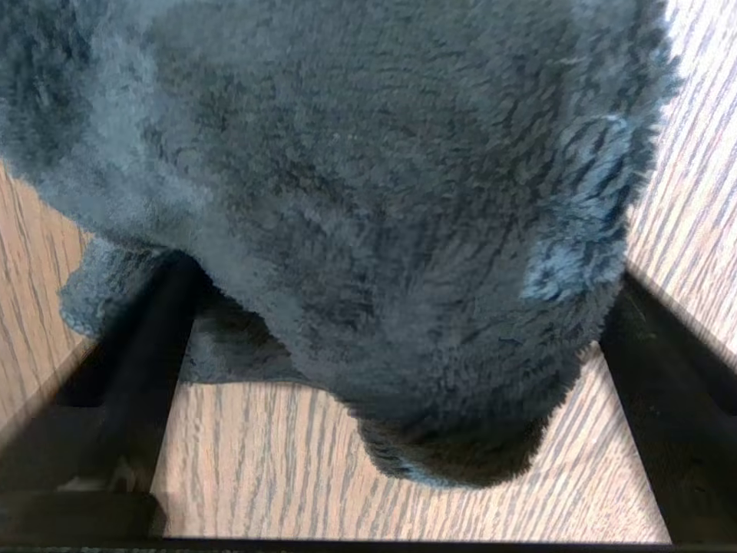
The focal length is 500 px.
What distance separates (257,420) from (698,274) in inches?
6.22

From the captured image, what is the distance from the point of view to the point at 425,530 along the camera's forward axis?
0.22 m

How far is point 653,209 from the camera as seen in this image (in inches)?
5.76

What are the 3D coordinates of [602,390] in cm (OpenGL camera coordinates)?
(8.5, -4.1, -18.3)

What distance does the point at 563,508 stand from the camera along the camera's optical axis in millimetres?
221

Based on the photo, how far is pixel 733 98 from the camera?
0.13m

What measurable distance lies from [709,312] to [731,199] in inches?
1.64

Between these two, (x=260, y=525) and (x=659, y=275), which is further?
(x=260, y=525)

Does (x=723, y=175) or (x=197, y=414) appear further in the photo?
(x=197, y=414)

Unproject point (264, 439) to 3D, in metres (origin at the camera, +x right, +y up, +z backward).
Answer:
(-0.041, -0.062, -0.188)

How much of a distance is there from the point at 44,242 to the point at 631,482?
0.24 metres

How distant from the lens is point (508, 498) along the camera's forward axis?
215 mm

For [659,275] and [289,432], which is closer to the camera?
[659,275]

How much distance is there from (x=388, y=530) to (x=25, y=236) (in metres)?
0.18

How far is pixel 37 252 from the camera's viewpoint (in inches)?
5.56

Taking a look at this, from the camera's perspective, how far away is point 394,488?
20.7cm

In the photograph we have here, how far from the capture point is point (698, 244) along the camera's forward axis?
0.15 m
